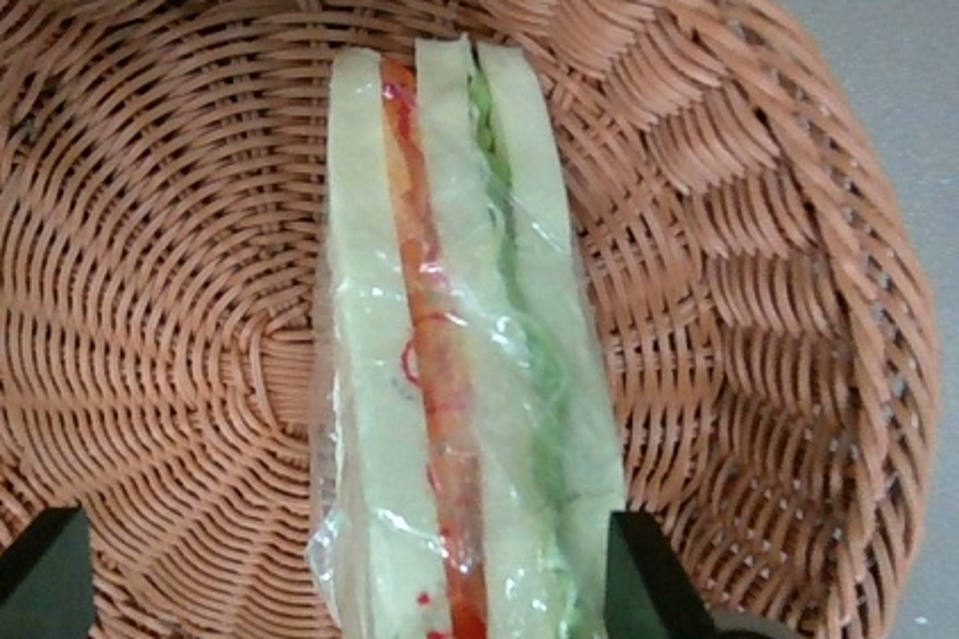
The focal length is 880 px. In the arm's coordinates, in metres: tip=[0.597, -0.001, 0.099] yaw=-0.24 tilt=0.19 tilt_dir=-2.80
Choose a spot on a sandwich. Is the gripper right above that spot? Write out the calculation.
Sandwich: pixel (474, 433)
Where the gripper would land: (355, 522)
Error right in the picture ~ 0.021 m
Error up in the picture ~ 0.018 m
Picture right, in the arm's axes = (cos(yaw), sin(yaw)) = (cos(-0.24), sin(-0.24)) = (0.971, -0.238)
Picture up, in the arm's axes = (-sin(yaw), cos(yaw)) = (0.238, 0.971)
Move = error right * picture right + error up * picture up = 0.021 * (0.971, -0.238) + 0.018 * (0.238, 0.971) = (0.025, 0.012) m
Goal = tip + move = (0.597, -0.001) + (0.025, 0.012) = (0.622, 0.011) m
Length of the move = sqrt(0.025**2 + 0.012**2) = 0.028 m
Lined up (within 0.02 m)? 0.028 >= 0.02, so no
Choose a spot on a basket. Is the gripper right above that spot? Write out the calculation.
Basket: pixel (32, 137)
Where the gripper would land: (355, 522)
Error right in the picture ~ -0.112 m
Error up in the picture ~ 0.058 m
Picture right, in the arm's axes = (cos(yaw), sin(yaw)) = (cos(-0.24), sin(-0.24)) = (0.971, -0.238)
Picture up, in the arm's axes = (-sin(yaw), cos(yaw)) = (0.238, 0.971)
Move = error right * picture right + error up * picture up = -0.112 * (0.971, -0.238) + 0.058 * (0.238, 0.971) = (-0.095, 0.083) m
Goal = tip + move = (0.597, -0.001) + (-0.095, 0.083) = (0.502, 0.082) m
Length of the move = sqrt((-0.095)**2 + 0.083**2) = 0.126 m
Lined up (within 0.02 m)? 0.126 >= 0.02, so no
